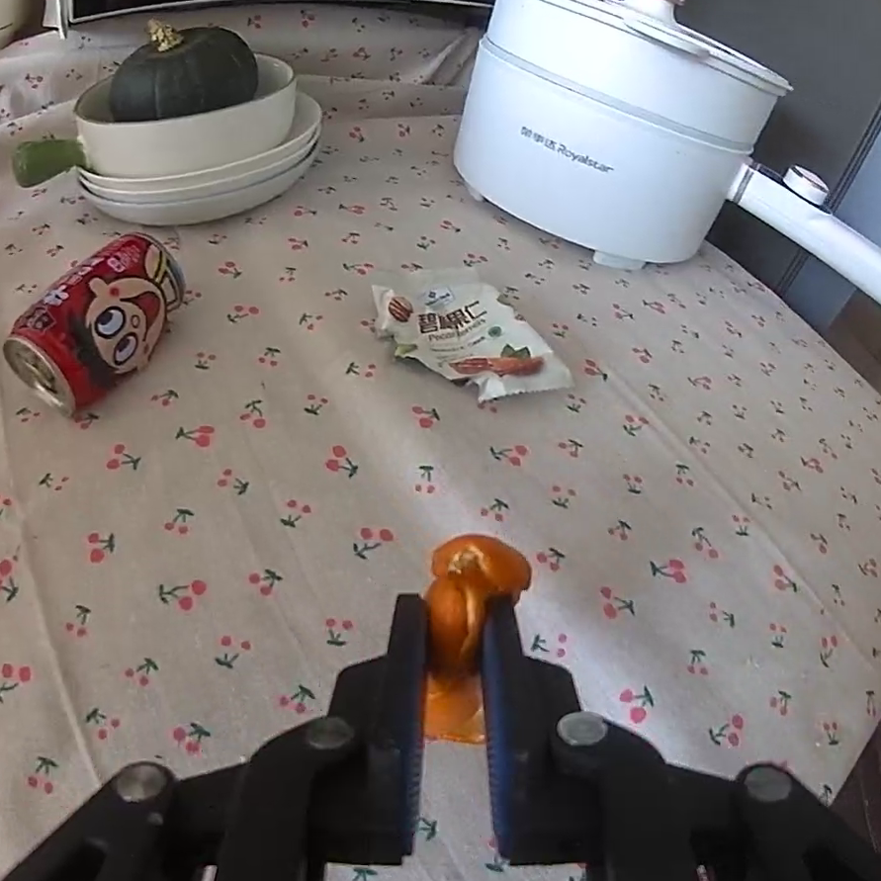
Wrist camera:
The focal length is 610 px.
A scan reads the image's pixels row by row starting from the top. Which does it reach first, the orange peel or the snack wrapper?
1) the snack wrapper
2) the orange peel
Answer: 1
Were the two exactly the same model, which would appear tinier in this gripper's view, the snack wrapper or the orange peel?
1) the snack wrapper
2) the orange peel
Answer: 1
Would the camera flash's light be weaker by the time it reached the snack wrapper than at the orange peel?
1) yes
2) no
Answer: 1
